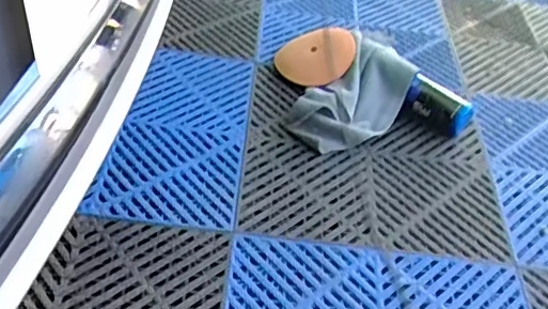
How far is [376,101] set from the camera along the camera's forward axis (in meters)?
1.07

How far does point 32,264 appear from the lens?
14.82 inches

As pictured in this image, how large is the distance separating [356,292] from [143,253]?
0.29 m

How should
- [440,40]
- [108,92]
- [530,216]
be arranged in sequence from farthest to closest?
[440,40]
[530,216]
[108,92]

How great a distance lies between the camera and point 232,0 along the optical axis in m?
1.31

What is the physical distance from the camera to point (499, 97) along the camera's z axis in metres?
1.21

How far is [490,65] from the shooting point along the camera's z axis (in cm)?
131.5

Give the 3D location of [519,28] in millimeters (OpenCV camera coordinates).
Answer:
(592, -304, 1467)

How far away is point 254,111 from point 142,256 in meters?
0.36

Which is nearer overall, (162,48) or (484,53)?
(162,48)

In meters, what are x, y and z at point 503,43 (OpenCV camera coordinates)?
(0.516, -0.250, 1.370)

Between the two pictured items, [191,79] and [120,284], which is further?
[191,79]

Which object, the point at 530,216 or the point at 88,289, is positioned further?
the point at 530,216

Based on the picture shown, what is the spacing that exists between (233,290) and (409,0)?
0.94 meters

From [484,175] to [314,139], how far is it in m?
0.29

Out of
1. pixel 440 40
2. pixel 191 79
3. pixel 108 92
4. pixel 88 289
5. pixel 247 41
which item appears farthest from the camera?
pixel 440 40

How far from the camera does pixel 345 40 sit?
1.12 metres

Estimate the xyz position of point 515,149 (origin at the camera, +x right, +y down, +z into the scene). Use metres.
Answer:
(0.432, -0.010, 1.091)

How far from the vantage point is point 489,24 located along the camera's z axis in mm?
1426

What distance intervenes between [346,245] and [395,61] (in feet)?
1.37

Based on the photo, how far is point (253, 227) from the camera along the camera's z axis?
0.86 meters

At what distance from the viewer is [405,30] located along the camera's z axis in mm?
1356

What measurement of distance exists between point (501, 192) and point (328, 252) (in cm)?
33.8
